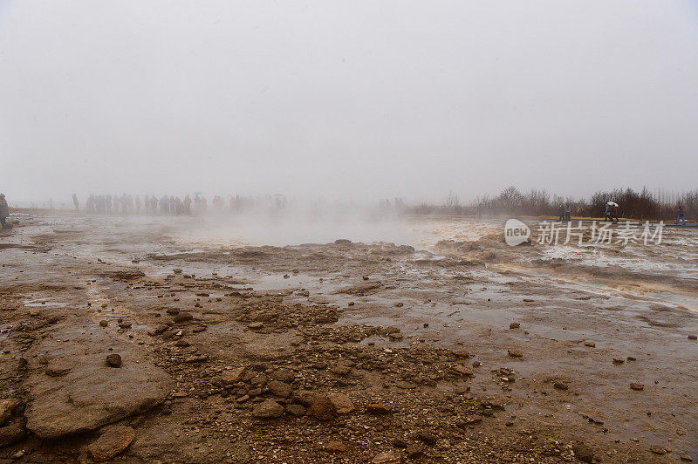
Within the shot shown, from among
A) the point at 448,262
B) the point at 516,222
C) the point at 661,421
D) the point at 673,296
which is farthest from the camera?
the point at 516,222

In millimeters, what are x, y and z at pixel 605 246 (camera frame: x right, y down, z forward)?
(10676, 598, 14953)

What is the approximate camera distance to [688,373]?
436 centimetres

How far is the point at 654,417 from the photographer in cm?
344

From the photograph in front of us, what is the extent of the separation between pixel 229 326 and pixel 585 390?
4725 mm

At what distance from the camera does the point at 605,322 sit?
637cm

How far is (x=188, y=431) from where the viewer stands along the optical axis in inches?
117

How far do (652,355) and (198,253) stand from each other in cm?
1316

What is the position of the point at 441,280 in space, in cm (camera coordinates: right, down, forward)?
(248, 131, 971)

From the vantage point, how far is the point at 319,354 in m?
4.55

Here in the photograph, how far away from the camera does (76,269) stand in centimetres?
977

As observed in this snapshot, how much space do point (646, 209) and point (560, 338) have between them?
89.4ft

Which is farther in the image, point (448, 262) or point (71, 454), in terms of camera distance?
point (448, 262)

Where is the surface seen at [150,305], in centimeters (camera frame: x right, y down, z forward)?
(-358, 133, 649)

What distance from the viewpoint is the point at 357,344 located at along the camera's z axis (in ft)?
16.4

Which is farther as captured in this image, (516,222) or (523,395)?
(516,222)

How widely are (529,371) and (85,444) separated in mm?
4486

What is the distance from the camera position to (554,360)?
471 cm

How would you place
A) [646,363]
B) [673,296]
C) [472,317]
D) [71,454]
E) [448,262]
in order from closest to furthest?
1. [71,454]
2. [646,363]
3. [472,317]
4. [673,296]
5. [448,262]

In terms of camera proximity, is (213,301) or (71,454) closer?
(71,454)

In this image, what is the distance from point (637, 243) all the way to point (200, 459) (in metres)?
18.4

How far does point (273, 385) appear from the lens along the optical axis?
144 inches

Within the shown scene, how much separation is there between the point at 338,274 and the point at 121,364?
6.75 m
